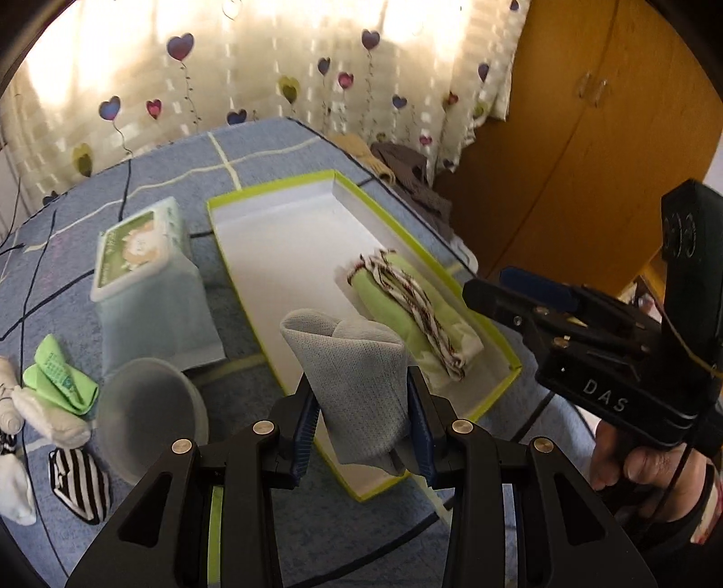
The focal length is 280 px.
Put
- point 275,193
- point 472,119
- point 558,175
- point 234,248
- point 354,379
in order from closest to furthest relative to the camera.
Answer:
1. point 354,379
2. point 234,248
3. point 275,193
4. point 558,175
5. point 472,119

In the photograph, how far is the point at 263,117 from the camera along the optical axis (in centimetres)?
51.0

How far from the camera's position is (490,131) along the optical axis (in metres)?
0.729

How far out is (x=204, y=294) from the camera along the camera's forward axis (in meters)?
0.152

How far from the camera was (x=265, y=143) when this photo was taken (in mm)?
392

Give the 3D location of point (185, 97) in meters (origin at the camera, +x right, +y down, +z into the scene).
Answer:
(-0.367, -0.435, 0.378)

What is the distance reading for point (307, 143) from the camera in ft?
1.287

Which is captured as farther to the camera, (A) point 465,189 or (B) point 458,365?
(A) point 465,189

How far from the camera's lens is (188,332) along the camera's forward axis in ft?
0.478

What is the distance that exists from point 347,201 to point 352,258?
0.083 meters

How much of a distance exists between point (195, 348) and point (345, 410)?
0.364 ft

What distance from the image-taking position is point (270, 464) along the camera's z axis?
2.60 inches

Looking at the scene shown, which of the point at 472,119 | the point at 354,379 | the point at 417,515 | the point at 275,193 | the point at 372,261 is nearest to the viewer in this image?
the point at 354,379

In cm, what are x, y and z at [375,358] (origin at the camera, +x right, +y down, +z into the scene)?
(0.6, 1.9, 9.4)

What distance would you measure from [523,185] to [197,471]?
98.9 centimetres

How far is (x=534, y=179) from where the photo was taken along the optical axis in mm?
688

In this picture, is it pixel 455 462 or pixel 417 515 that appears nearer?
pixel 455 462

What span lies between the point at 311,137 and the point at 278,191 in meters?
0.207

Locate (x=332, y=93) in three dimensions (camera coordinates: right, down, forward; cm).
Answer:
(-6.8, -52.7, 55.2)

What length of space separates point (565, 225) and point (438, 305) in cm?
78.1

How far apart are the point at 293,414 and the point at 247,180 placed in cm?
32.5

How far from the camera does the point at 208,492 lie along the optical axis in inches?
2.39

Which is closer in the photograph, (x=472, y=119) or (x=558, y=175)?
(x=558, y=175)
